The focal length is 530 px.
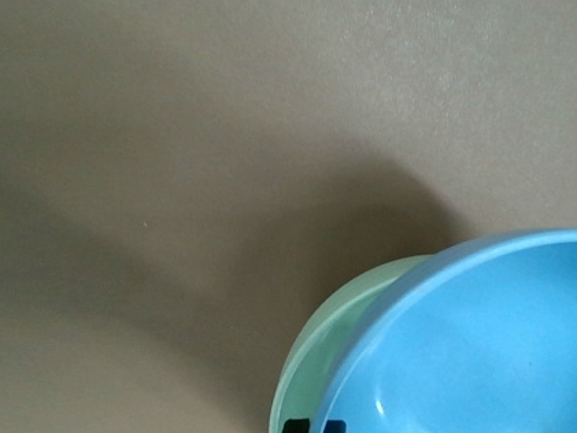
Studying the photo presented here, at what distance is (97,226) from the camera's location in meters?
0.225

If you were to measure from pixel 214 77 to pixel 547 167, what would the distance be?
150 mm

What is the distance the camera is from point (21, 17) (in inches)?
7.96

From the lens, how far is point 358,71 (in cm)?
21.5

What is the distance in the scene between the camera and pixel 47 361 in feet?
0.787

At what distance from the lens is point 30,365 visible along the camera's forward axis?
24.0cm

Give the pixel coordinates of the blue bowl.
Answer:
(547, 395)

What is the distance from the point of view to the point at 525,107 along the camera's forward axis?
8.77 inches

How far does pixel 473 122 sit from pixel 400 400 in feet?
0.398

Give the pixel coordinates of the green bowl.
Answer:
[336, 326]

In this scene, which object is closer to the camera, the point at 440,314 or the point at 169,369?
the point at 440,314

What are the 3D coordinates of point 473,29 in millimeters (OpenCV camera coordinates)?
(75, -76, 213)

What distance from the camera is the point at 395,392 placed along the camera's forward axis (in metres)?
0.173

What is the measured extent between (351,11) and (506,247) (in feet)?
0.406

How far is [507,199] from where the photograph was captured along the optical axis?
0.234 metres

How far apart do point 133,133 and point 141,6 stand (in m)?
0.046

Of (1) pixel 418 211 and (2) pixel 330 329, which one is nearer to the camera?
(2) pixel 330 329

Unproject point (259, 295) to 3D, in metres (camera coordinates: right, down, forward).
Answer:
(-0.012, 0.035, 0.238)

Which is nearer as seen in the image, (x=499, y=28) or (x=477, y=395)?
(x=477, y=395)
